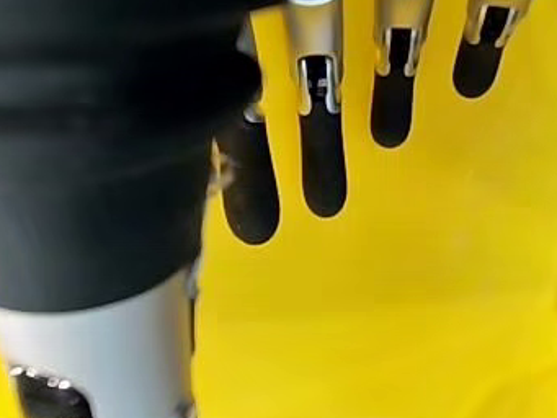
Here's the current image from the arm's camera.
The surface at (97,312) — depth? In mm, please. Answer in JSON. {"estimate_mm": 68}
Estimate the distance between the camera and the surface at (415,17). In mm, please. Answer in JSON. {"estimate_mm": 138}
hey which is further back, the surface at (128,80) or the surface at (285,7)
Answer in JSON. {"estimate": "surface at (285,7)"}
What's the extra depth of the surface at (203,355) beyond the surface at (84,368)? In mm, please. Answer in JSON. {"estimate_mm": 100}
What's the camera's distance to the surface at (329,25)? In mm, please. Answer in JSON. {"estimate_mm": 133}
The surface at (97,312) from the surface at (329,25), distance? In mm, please. Answer in JSON. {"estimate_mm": 96}
